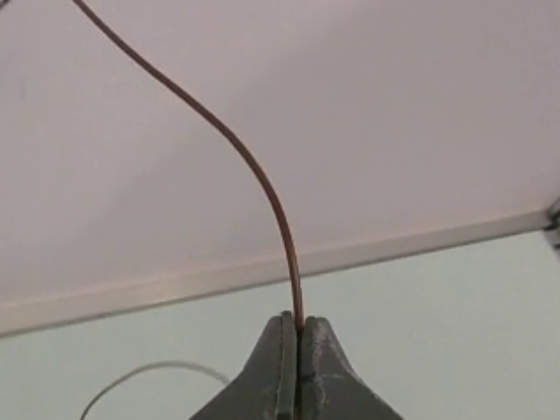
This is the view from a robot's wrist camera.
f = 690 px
### Which is nearer to us in this shot, the spot at pixel 9,360 or the spot at pixel 370,406?
The spot at pixel 370,406.

### Tell me the distance from the camera to the spot at pixel 235,336.
66.1 cm.

### is the camera less than 100 cm away from the spot at pixel 108,359
Yes.

### Say the depth of the spot at pixel 151,339.
63.3 cm.

